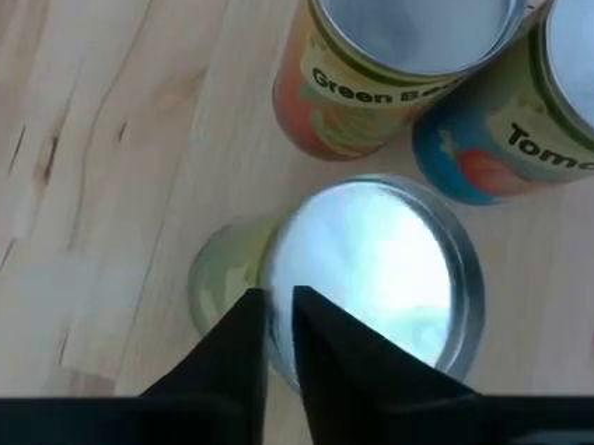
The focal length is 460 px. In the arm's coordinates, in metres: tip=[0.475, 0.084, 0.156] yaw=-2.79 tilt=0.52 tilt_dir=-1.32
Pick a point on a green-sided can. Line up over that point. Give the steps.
Green-sided can: at (373, 273)
Where the gripper would land: (241, 307)
Offset right in the image ≈ 0.026 m
Offset up in the image ≈ 0.009 m
Image right, in the arm's axes = (cos(yaw), sin(yaw)) = (cos(-2.79), sin(-2.79)) = (-0.939, -0.344)
Image up, in the arm's axes = (-sin(yaw), cos(yaw)) = (0.344, -0.939)
Move = offset right × image right + offset up × image up = 0.026 × (-0.939, -0.344) + 0.009 × (0.344, -0.939) = (-0.021, -0.017) m
Target = tip + move = (0.475, 0.084) + (-0.021, -0.017) = (0.454, 0.067) m
Distance to move = √((-0.021)² + (-0.017)²) = 0.027 m
Lined up already (within 0.02 m)? 0.027 ≥ 0.02, so no
